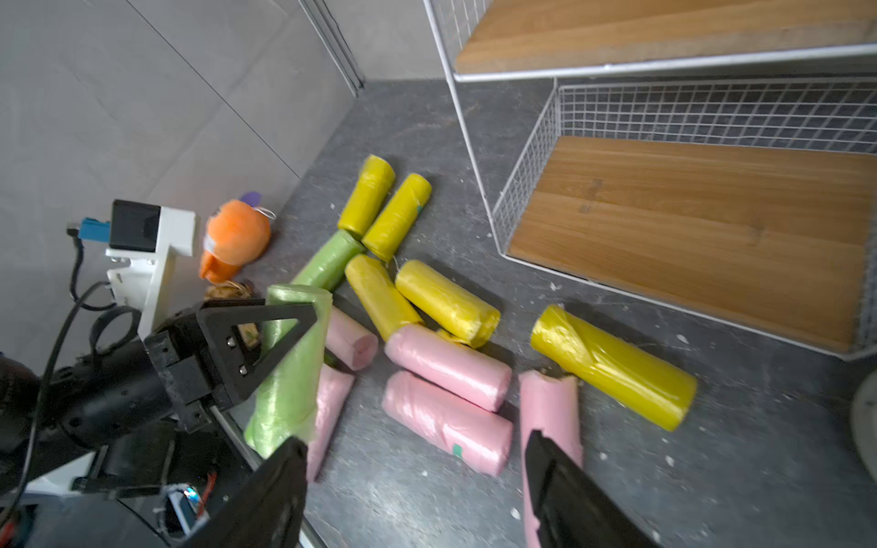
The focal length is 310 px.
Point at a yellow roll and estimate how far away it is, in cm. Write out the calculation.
Pixel: (612, 365)
Edge pixels: (600, 389), (625, 341)
Apparent span = √((625 - 600)² + (389 - 341)²) = 54 px
Actual span ≈ 4.7 cm
Distance from the camera = focal length × actual span / apparent span = 310 × 4.7 / 54 = 27.0 cm
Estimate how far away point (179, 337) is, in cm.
20.3
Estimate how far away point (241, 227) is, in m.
0.56
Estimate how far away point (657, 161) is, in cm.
37.0
